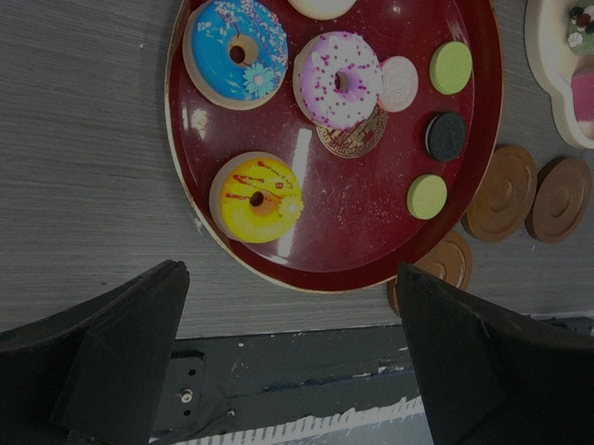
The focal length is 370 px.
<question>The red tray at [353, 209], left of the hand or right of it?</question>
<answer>right</answer>
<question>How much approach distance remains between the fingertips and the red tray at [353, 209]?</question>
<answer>13.9 centimetres</answer>
